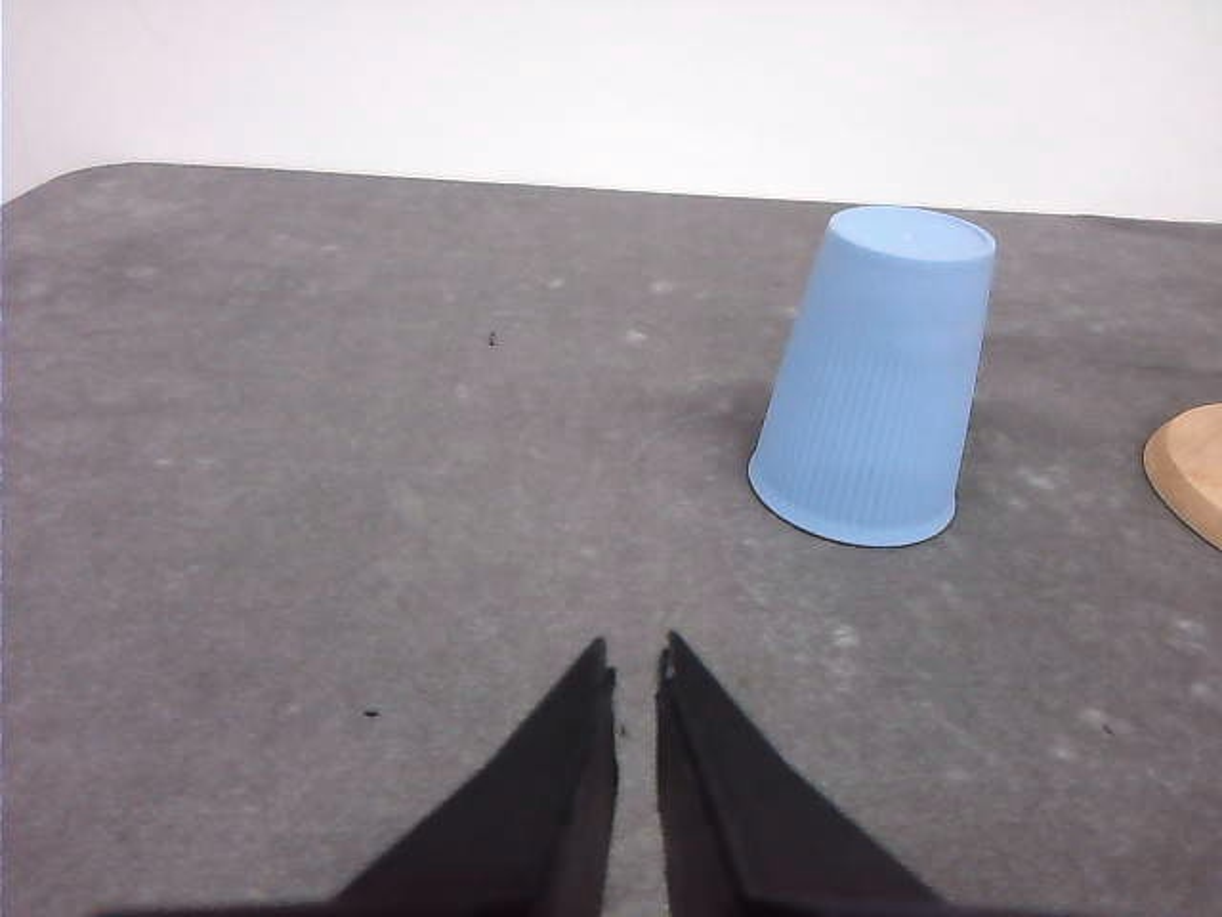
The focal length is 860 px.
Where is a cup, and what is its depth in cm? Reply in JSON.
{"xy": [860, 449], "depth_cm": 31.7}
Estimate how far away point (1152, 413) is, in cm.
43.9
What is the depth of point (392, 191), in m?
0.659
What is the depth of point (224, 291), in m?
0.489
